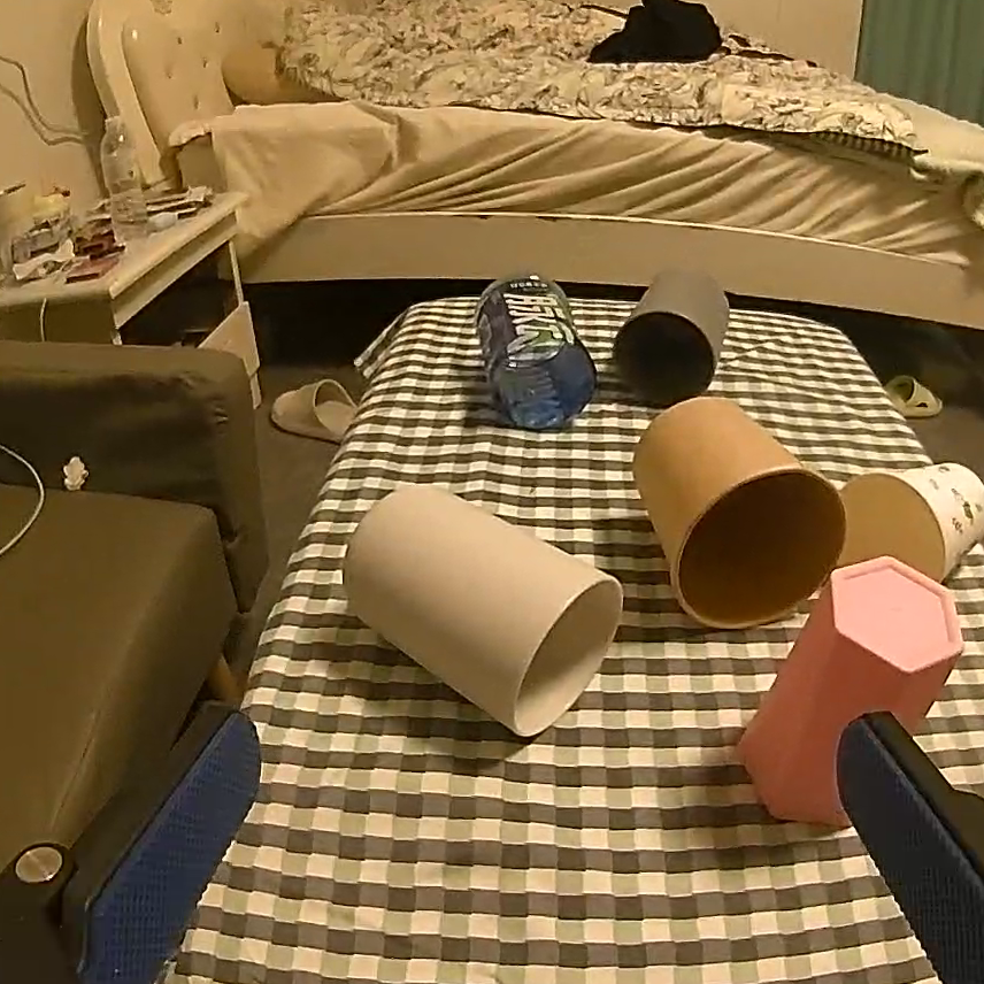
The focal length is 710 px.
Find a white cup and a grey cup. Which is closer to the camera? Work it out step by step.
White cup: pixel (487, 608), depth: about 24.7 cm
Grey cup: pixel (671, 338), depth: about 45.5 cm
Comparison: 24.7 < 45.5
Answer: white cup
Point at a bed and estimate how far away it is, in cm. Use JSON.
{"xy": [631, 189], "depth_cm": 121.7}
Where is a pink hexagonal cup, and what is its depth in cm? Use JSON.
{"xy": [855, 689], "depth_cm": 20.3}
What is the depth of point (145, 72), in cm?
105.3
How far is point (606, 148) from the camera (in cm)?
117.5
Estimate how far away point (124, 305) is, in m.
0.847
